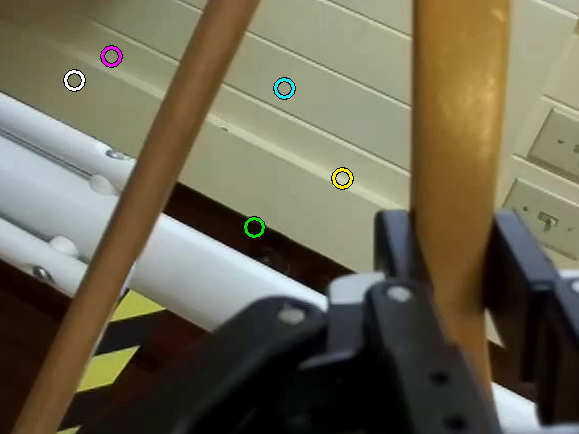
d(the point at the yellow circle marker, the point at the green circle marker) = 0.169m.
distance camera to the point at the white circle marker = 1.135m.
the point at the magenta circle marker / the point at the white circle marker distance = 0.074m.
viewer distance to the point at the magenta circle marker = 1.104m.
